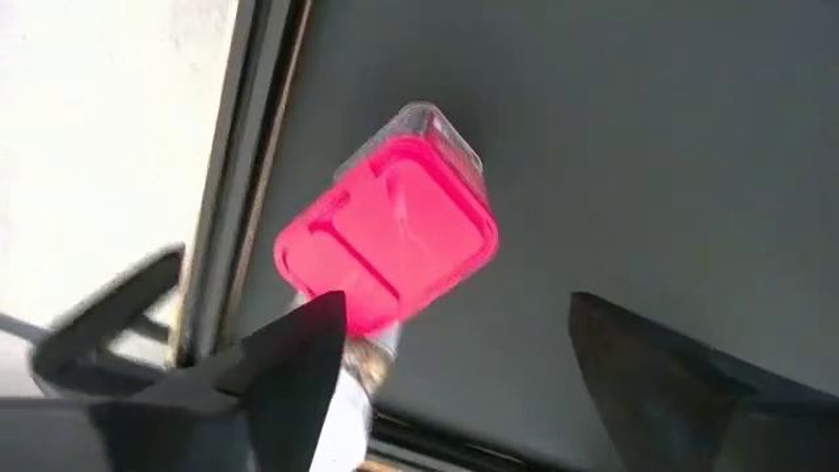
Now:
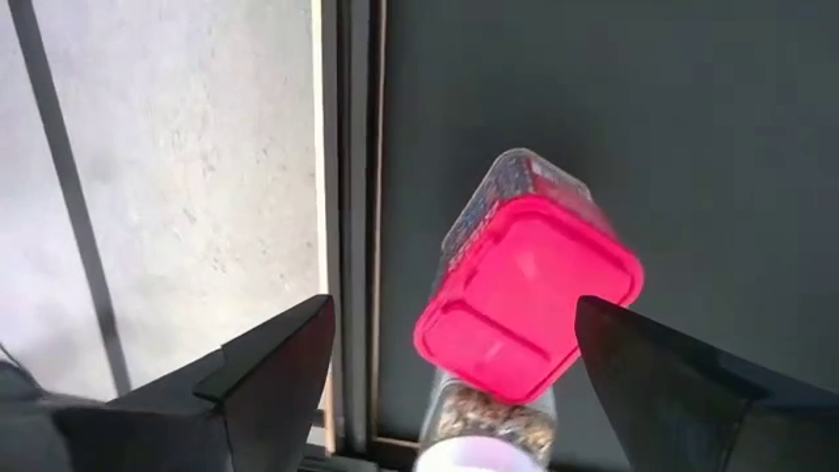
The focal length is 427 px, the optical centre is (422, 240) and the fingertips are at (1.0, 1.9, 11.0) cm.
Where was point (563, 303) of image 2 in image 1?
[423, 249]
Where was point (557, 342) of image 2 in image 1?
[410, 285]
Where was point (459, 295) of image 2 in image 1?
[328, 218]
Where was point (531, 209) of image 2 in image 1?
[415, 150]
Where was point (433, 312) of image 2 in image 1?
[298, 228]
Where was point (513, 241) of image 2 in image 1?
[389, 178]
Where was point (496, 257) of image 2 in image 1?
[370, 189]
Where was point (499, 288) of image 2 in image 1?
[367, 220]
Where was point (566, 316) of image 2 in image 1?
[425, 262]
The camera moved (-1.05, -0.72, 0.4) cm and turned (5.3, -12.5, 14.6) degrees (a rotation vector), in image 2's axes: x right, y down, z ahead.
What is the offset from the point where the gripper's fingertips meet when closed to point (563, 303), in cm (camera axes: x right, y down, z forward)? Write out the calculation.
In image 1: (423, 249)
Lens distortion: small
Without the rotation = (423, 249) rotated by (-5.3, 12.5, -14.6) degrees = (525, 276)
Parallax in x = 525 - 563 = -38 px
Pixels from centre = 525 - 422 = 103 px
Depth = (focal length · move right - pixels from centre · move ahead) / parallax = (427 · (-1.05) - 103 · 0.4) / (-38) = (-448.35 - 41.2) / (-38) = -489.55 / (-38) = 12.9 cm
Right of the camera = (x - centre x) · depth / focal length = (563 - 422) · 12.9 / 427 = 4.3 cm
Down from the camera = (y - centre y) · depth / focal length = (303 - 240) · 12.9 / 427 = 1.9 cm
From the fingertips = (right, down, depth) - fingertips = (4.3, 1.9, 12.9) - (1.0, 1.9, 11.0) = (3.3, 0.0, 1.9) cm
Would the fingertips close on that exact spot? no
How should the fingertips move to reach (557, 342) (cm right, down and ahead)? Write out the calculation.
In image 1: (410, 285)
Lens distortion: small
Without the rotation = (410, 285) rotated by (-5.3, 12.5, -14.6) degrees = (521, 316)
Parallax in x = 521 - 557 = -36 px
Pixels from centre = 521 - 422 = 99 px
Depth = (focal length · move right - pixels from centre · move ahead) / parallax = (427 · (-1.05) - 99 · 0.4) / (-36) = (-448.35 - 39.6) / (-36) = -487.95 / (-36) = 13.6 cm
Right of the camera = (x - centre x) · depth / focal length = (557 - 422) · 13.6 / 427 = 4.3 cm
Down from the camera = (y - centre y) · depth / focal length = (342 - 240) · 13.6 / 427 = 3.2 cm
From the fingertips = (right, down, depth) - fingertips = (4.3, 3.2, 13.6) - (1.0, 1.9, 11.0) = (3.3, 1.3, 2.6) cm
Would the fingertips close on that exact spot? no
